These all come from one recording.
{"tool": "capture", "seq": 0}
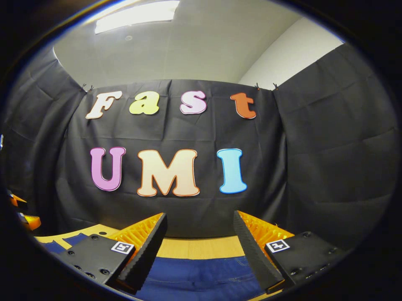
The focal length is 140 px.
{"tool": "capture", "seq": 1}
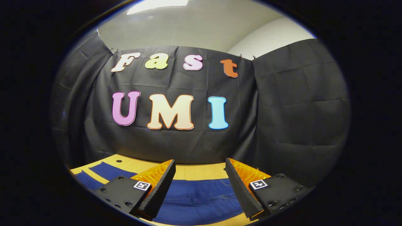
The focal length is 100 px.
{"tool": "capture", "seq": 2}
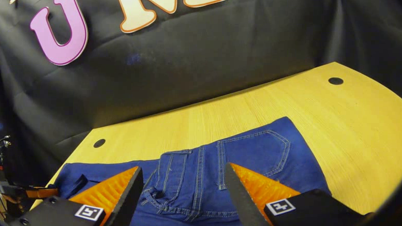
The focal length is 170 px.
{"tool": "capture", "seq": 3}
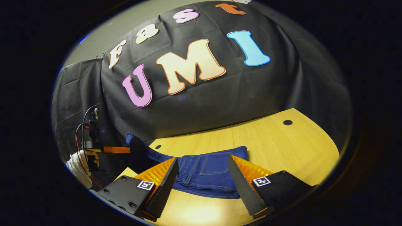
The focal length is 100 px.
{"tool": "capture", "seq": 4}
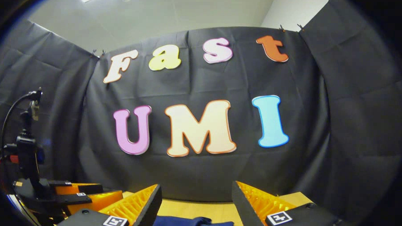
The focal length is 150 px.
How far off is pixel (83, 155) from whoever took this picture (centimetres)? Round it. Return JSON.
{"result_cm": 74}
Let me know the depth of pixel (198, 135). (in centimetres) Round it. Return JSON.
{"result_cm": 73}
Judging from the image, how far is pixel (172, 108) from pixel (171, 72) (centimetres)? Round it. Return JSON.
{"result_cm": 28}
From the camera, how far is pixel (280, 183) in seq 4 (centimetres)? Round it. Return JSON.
{"result_cm": 60}
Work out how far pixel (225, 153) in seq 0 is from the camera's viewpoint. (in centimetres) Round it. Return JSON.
{"result_cm": 85}
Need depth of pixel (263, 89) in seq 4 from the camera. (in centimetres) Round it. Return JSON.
{"result_cm": 77}
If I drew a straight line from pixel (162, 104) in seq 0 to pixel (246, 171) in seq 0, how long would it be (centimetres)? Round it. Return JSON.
{"result_cm": 80}
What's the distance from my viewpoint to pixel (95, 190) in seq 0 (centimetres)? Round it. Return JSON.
{"result_cm": 62}
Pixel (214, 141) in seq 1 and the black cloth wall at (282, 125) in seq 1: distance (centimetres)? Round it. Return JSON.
{"result_cm": 66}
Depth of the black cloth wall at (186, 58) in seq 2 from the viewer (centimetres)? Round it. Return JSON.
{"result_cm": 49}
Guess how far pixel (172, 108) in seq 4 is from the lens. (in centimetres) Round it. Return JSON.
{"result_cm": 79}
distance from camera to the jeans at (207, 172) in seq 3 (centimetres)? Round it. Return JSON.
{"result_cm": 30}
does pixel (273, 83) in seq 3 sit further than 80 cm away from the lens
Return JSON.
{"result": false}
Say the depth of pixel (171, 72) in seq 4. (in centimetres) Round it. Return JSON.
{"result_cm": 87}
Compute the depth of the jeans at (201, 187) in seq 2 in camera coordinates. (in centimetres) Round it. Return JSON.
{"result_cm": 25}
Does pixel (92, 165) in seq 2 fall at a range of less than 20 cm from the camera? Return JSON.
{"result": false}
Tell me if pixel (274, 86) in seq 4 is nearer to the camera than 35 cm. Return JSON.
{"result": false}
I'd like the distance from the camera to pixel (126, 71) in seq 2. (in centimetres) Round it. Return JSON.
{"result_cm": 49}
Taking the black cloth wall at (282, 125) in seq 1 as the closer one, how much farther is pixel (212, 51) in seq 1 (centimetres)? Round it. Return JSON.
{"result_cm": 28}
